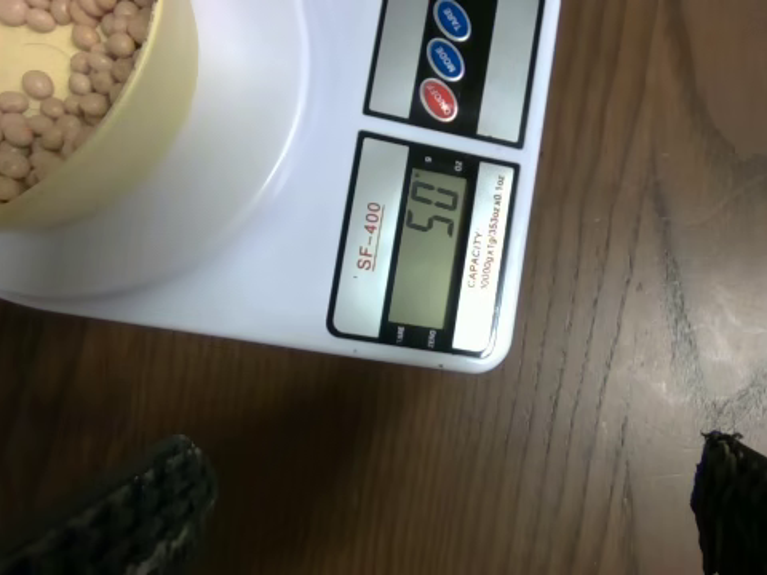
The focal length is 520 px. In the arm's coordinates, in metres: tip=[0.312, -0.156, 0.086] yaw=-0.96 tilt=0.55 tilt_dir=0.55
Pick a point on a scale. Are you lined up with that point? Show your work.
Scale: at (317, 232)
Spot straight below the gripper: (443, 402)
Error right in the picture ≈ -0.042 m
Error up in the picture ≈ 0.057 m
Picture right, in the arm's axes = (cos(yaw), sin(yaw)) = (cos(-0.96), sin(-0.96)) = (0.574, -0.819)
Picture up, in the arm's axes = (-sin(yaw), cos(yaw)) = (0.819, 0.574)
Move = error right × picture right + error up × picture up = -0.042 × (0.574, -0.819) + 0.057 × (0.819, 0.574) = (0.023, 0.067) m
Goal = tip + move = (0.312, -0.156) + (0.023, 0.067) = (0.335, -0.089) m
Distance to move = √(0.023² + 0.067²) = 0.071 m
Lined up (within 0.02 m)? 0.071 ≥ 0.02, so no
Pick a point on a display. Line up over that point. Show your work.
Display: at (433, 210)
Spot straight below the gripper: (443, 402)
Error right in the picture ≈ -0.005 m
Error up in the picture ≈ 0.067 m
Picture right, in the arm's axes = (cos(yaw), sin(yaw)) = (cos(-0.96), sin(-0.96)) = (0.574, -0.819)
Picture up, in the arm's axes = (-sin(yaw), cos(yaw)) = (0.819, 0.574)
Move = error right × picture right + error up × picture up = -0.005 × (0.574, -0.819) + 0.067 × (0.819, 0.574) = (0.052, 0.043) m
Goal = tip + move = (0.312, -0.156) + (0.052, 0.043) = (0.364, -0.113) m
Distance to move = √(0.052² + 0.043²) = 0.067 m
Lined up before the move (within 0.02 m)? 0.067 ≥ 0.02, so no
